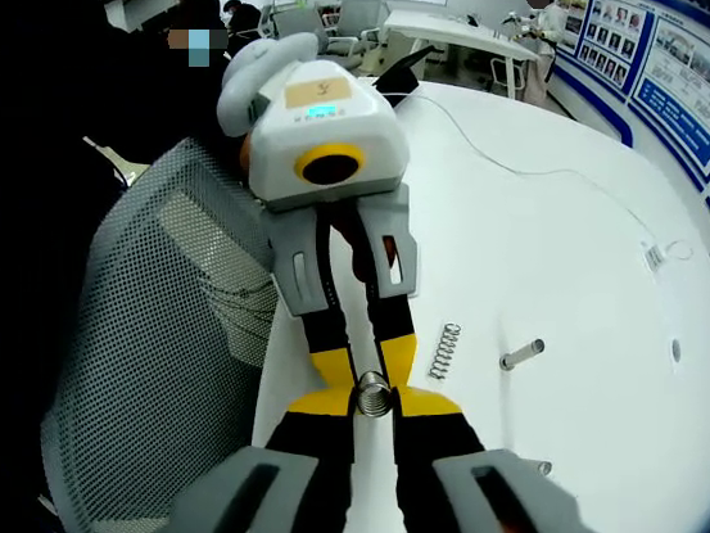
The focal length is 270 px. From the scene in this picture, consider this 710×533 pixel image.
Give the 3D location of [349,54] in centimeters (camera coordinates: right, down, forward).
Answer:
(-8.2, -177.9, 177.8)

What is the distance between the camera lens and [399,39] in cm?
199.3

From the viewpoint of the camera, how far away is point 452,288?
0.26 meters

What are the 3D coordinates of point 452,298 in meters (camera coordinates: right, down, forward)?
(0.096, 0.032, 0.255)

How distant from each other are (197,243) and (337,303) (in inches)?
5.70

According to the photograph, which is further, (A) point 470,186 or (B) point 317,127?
(A) point 470,186

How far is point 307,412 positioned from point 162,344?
0.17 meters

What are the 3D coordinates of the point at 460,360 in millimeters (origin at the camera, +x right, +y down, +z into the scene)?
(94, 86, 222)

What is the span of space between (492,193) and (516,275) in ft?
0.44

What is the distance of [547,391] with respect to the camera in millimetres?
195

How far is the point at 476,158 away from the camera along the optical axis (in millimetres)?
379

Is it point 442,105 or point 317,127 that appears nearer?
point 317,127

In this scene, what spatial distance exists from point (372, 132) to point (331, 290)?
0.09 m

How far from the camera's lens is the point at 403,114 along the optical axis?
457 mm

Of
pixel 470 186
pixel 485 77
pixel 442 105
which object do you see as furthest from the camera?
pixel 485 77

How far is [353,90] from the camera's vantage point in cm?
8.8

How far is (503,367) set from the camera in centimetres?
21.4

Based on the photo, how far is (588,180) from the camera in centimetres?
36.5

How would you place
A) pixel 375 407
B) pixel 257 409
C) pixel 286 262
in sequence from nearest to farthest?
1. pixel 375 407
2. pixel 286 262
3. pixel 257 409

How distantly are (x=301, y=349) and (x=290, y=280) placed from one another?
11.6cm

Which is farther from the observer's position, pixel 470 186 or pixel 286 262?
pixel 470 186

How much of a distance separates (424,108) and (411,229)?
33.7 cm

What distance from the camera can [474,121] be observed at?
45.1 centimetres
